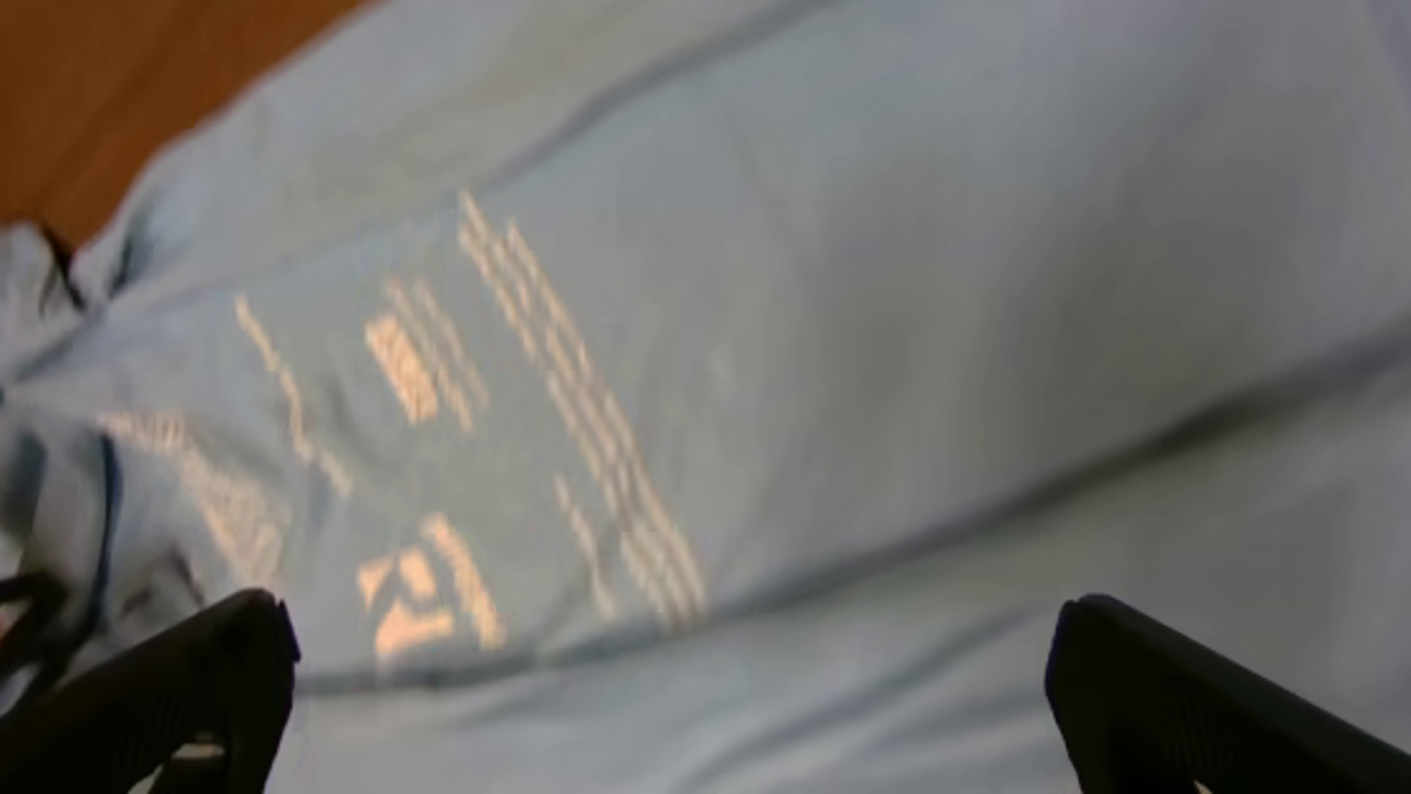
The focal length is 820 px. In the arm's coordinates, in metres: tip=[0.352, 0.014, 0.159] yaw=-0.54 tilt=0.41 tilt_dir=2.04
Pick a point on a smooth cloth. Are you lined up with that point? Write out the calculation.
Smooth cloth: pixel (883, 265)
Spot straight below the gripper: (866, 343)
Gap right in the picture ≈ 0.004 m
Gap up in the picture ≈ 0.023 m
Picture right, in the arm's axes = (cos(yaw), sin(yaw)) = (cos(-0.54), sin(-0.54)) = (0.858, -0.514)
Picture up, in the arm's axes = (-sin(yaw), cos(yaw)) = (0.514, 0.858)
Move = gap right * picture right + gap up * picture up = 0.004 * (0.858, -0.514) + 0.023 * (0.514, 0.858) = (0.015, 0.018) m
New position = tip + move = (0.352, 0.014) + (0.015, 0.018) = (0.367, 0.032) m
Distance to move = sqrt(0.015^2 + 0.018^2) = 0.023 m
Lined up (within 0.02 m)? 0.023 >= 0.02, so no
